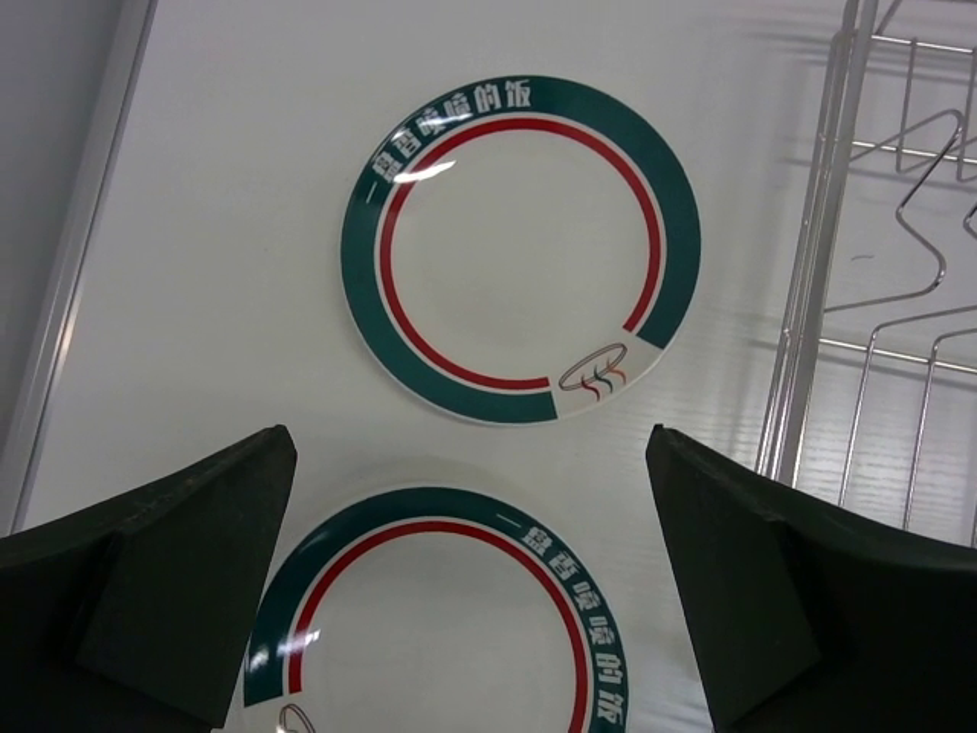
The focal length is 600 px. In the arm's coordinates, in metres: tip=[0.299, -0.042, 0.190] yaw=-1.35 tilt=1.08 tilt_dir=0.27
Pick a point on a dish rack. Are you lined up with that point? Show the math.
Dish rack: pixel (870, 420)
Where the gripper would land if lowered straight down: (510, 469)
Gap right in the image: about 0.190 m
Gap up in the image: about 0.022 m
Image right, in the arm's axes = (cos(yaw), sin(yaw)) = (cos(-1.35), sin(-1.35)) = (0.219, -0.976)
Image up, in the arm's axes = (-sin(yaw), cos(yaw)) = (0.976, 0.219)
Move = gap right * image right + gap up * image up = 0.190 * (0.219, -0.976) + 0.022 * (0.976, 0.219) = (0.063, -0.181) m
New position = tip + move = (0.299, -0.042) + (0.063, -0.181) = (0.362, -0.223) m
Length of the move = sqrt(0.063^2 + (-0.181)^2) = 0.192 m
Lined up (within 0.02 m)? 0.192 >= 0.02, so no
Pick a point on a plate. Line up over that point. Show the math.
Plate: pixel (521, 248)
Where the gripper would land if lowered straight down: (510, 469)
Gap right in the image: about 0.009 m
Gap up in the image: about 0.125 m
Image right, in the arm's axes = (cos(yaw), sin(yaw)) = (cos(-1.35), sin(-1.35)) = (0.219, -0.976)
Image up, in the arm's axes = (-sin(yaw), cos(yaw)) = (0.976, 0.219)
Move = gap right * image right + gap up * image up = 0.009 * (0.219, -0.976) + 0.125 * (0.976, 0.219) = (0.124, 0.019) m
New position = tip + move = (0.299, -0.042) + (0.124, 0.019) = (0.423, -0.023) m
Length of the move = sqrt(0.124^2 + 0.019^2) = 0.125 m
Lined up to begin with (within 0.02 m)? 0.125 >= 0.02, so no
